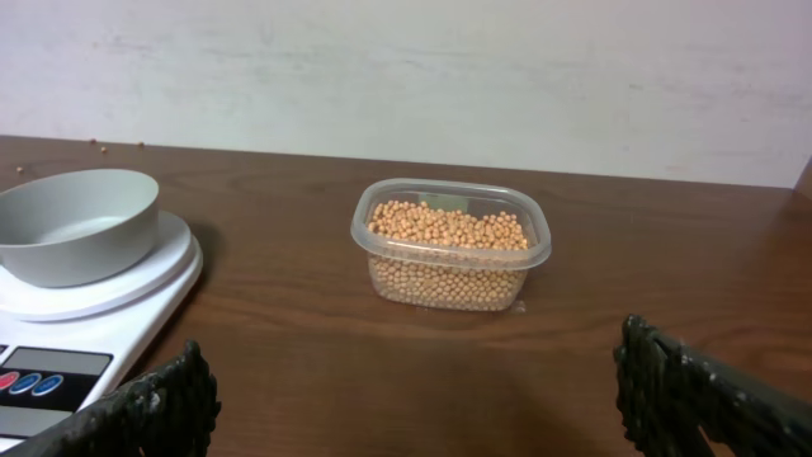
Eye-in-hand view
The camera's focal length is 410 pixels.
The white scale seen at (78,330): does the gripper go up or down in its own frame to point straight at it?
It's down in the gripper's frame.
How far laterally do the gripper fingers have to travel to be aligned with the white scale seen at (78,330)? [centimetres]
22.6 centimetres left or so.
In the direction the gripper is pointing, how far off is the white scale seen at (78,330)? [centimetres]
Looks like 15.4 centimetres.
